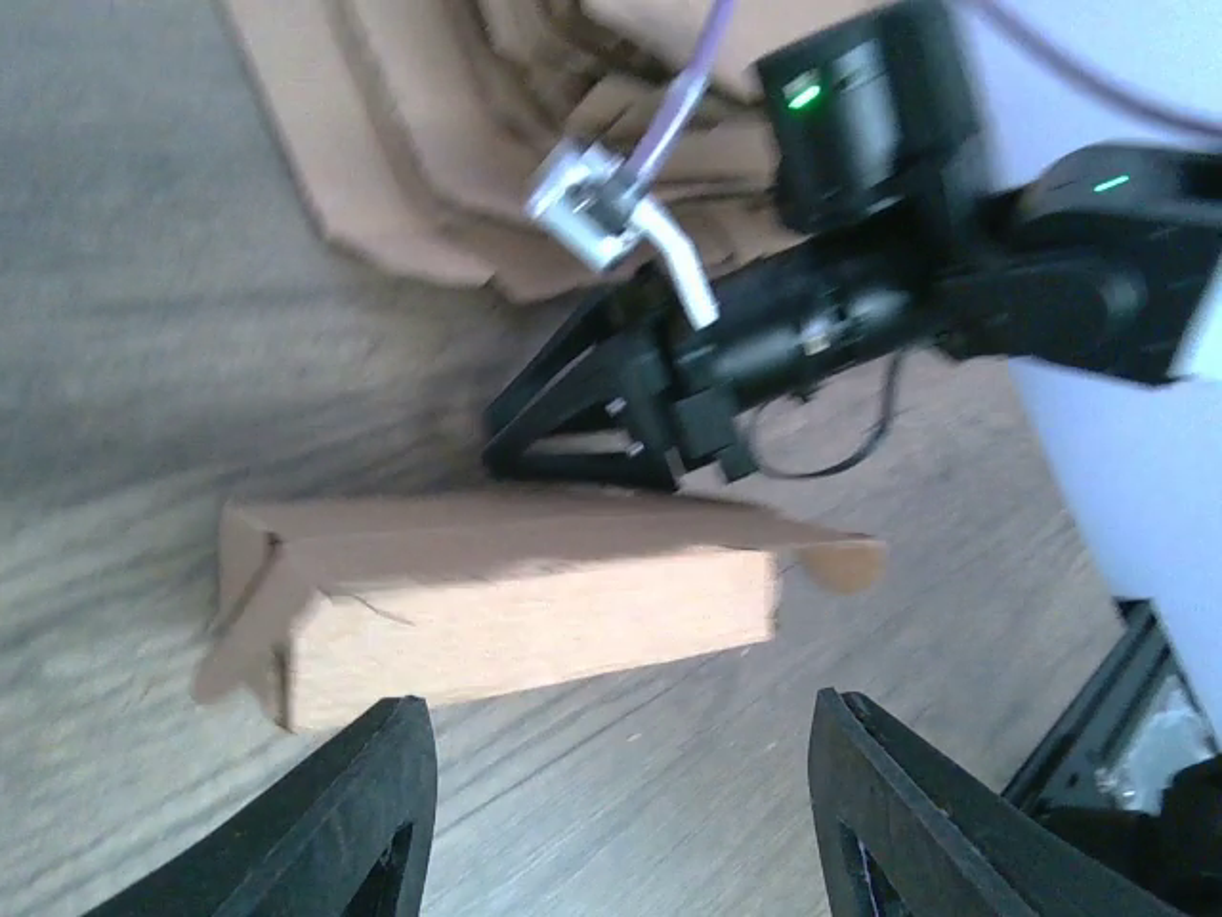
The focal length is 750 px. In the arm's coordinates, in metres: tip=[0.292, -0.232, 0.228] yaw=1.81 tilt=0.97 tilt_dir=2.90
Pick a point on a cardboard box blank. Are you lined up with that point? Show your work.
Cardboard box blank: at (461, 597)
Where the gripper would land if lowered straight down: (281, 760)
Gap right in the image: about 0.019 m
Gap up in the image: about 0.039 m
Image right, in the arm's axes = (cos(yaw), sin(yaw)) = (cos(1.81), sin(1.81)) = (-0.237, 0.972)
Image up, in the arm's axes = (-sin(yaw), cos(yaw)) = (-0.972, -0.237)
Move = gap right * image right + gap up * image up = 0.019 * (-0.237, 0.972) + 0.039 * (-0.972, -0.237) = (-0.042, 0.009) m
New position = tip + move = (0.292, -0.232) + (-0.042, 0.009) = (0.250, -0.223) m
Length of the move = sqrt((-0.042)^2 + 0.009^2) = 0.043 m
Lined up (within 0.02 m)? 0.043 >= 0.02, so no
